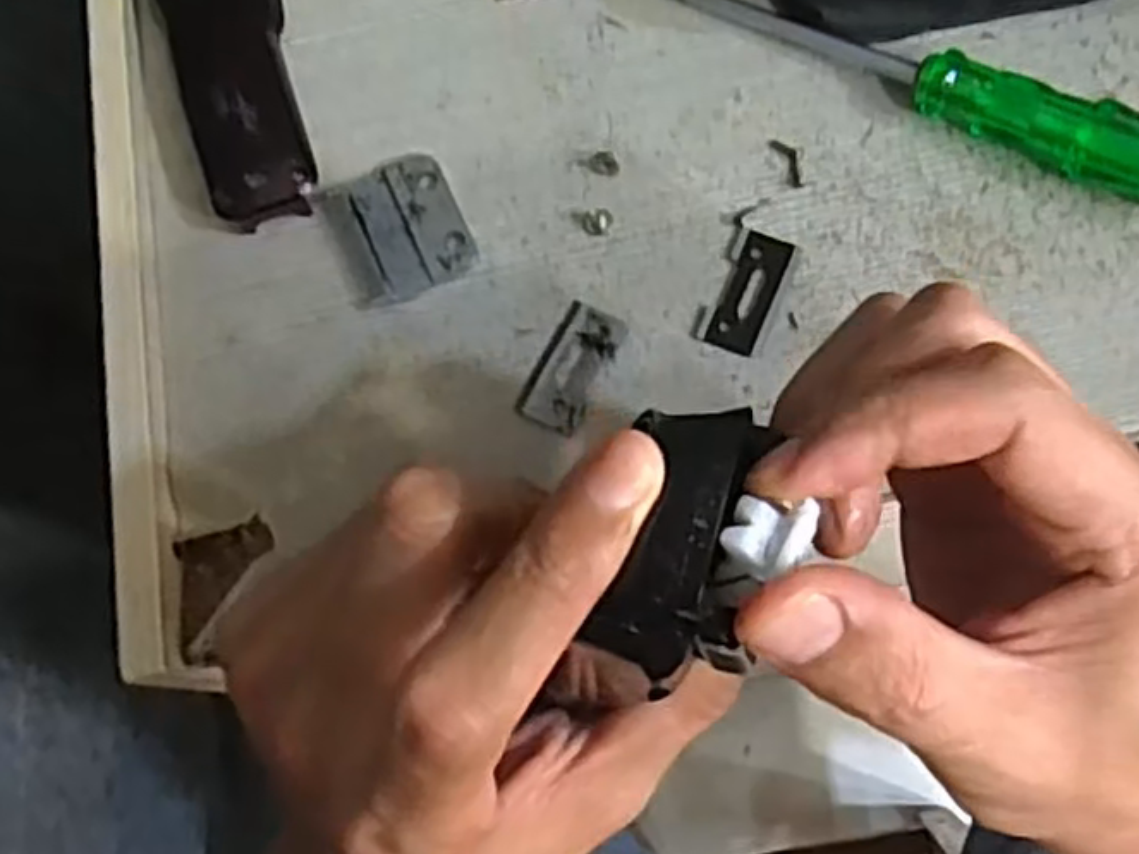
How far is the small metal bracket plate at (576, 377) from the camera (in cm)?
34.6
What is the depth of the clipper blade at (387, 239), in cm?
36.4
